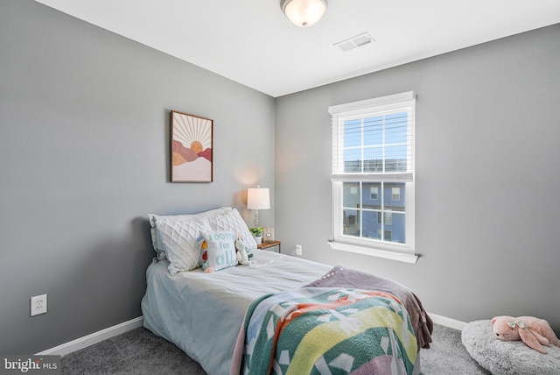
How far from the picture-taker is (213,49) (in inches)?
99.7

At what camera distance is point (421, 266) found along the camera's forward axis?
2.70 m

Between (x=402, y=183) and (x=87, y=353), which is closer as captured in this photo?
(x=87, y=353)

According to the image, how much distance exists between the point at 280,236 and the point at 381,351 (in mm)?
2695

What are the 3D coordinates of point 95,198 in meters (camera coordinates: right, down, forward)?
(-1.48, 0.09, 2.18)

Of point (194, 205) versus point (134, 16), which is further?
point (194, 205)

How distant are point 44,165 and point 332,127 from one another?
277 cm

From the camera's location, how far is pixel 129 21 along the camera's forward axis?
2131mm

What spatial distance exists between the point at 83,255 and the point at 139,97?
141 centimetres

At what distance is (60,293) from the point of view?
202 cm

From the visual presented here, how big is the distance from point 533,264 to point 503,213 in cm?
44

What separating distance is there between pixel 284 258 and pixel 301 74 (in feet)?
6.65

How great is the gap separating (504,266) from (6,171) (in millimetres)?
3818

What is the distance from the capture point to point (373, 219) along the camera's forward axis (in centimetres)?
306

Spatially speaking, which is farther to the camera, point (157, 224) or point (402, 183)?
point (402, 183)

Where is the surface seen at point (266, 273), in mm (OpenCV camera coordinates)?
(-106, 676, 2127)

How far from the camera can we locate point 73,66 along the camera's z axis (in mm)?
2078

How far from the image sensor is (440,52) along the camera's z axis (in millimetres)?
2543

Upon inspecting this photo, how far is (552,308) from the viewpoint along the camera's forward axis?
6.91 feet

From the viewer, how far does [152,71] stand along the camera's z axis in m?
2.54

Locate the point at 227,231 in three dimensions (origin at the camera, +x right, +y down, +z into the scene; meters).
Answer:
(-0.49, 0.41, 2.49)
